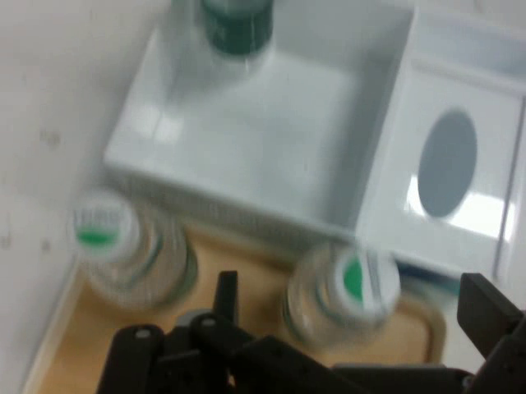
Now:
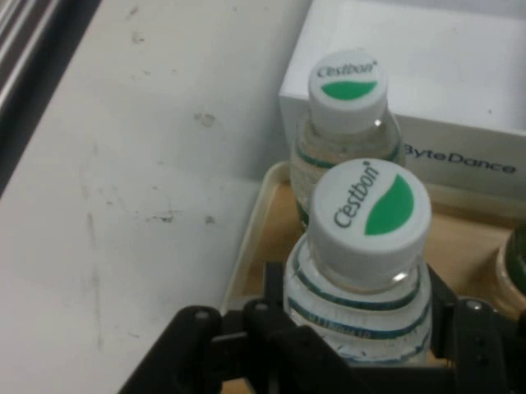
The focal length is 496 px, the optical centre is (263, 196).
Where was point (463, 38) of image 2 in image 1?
[296, 86]
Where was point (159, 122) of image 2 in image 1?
[4, 139]
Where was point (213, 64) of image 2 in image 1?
[63, 81]
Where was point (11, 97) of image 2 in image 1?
out of view
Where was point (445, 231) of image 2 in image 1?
[250, 269]
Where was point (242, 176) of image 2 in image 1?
hidden
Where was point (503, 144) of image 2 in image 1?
[286, 217]
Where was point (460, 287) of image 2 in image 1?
[254, 320]
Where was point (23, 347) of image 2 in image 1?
out of view
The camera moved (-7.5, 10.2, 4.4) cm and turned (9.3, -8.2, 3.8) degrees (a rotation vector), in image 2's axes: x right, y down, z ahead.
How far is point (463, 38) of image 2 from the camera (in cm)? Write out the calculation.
Match in image 1: (296, 86)
Lens distortion: small
Without the rotation = (296, 86) rotated by (-9.3, 8.2, -3.8) degrees = (362, 163)
Shift in y = 163 - 38 = 125 px
Pixels from centre = 163 - 196 = -33 px
Depth = (focal length * move down - pixels from centre * move ahead) / shift = (496 * 10.2 - (-33) * 4.4) / 125 = (5059.2 - (-145.2)) / 125 = 5204.4 / 125 = 41.6 cm
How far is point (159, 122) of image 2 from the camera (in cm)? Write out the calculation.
Match in image 1: (4, 139)
Lens distortion: small
Without the rotation = (4, 139) rotated by (-9.3, 8.2, -3.8) degrees = (89, 235)
Shift in y = 235 - 122 = 113 px
Pixels from centre = 235 - 196 = 39 px
Depth = (focal length * move down - pixels from centre * move ahead) / shift = (496 * 10.2 - 39 * 4.4) / 113 = (5059.2 - 171.6) / 113 = 4887.6 / 113 = 43.3 cm
